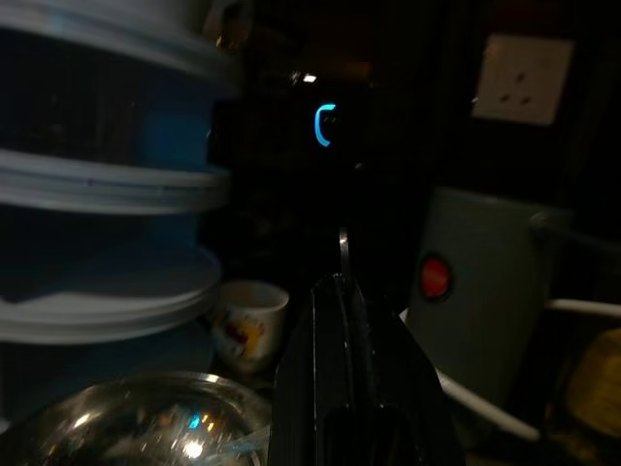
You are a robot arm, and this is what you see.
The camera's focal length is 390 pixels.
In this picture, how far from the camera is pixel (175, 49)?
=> 0.281 m.
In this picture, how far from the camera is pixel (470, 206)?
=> 0.319 m.
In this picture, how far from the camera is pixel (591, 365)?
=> 0.366 m.
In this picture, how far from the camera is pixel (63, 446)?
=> 0.230 m.
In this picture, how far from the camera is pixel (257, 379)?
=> 0.425 m.
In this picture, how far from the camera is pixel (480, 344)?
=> 0.328 m.
